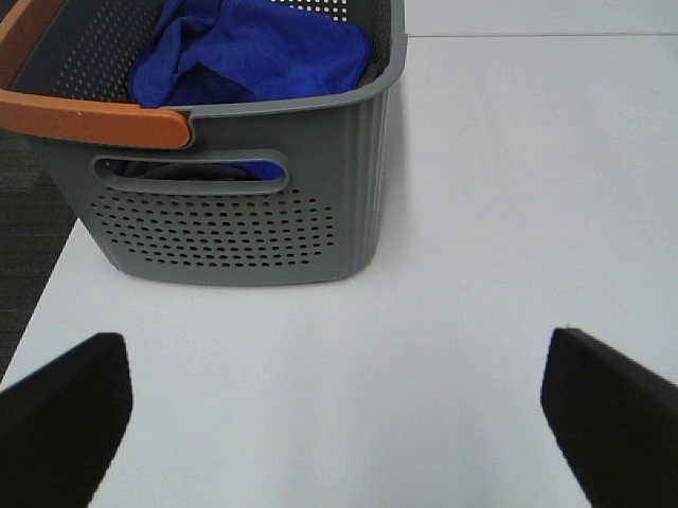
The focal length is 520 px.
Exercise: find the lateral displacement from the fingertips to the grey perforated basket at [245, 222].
60 mm to the left
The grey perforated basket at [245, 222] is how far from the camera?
about 363 mm
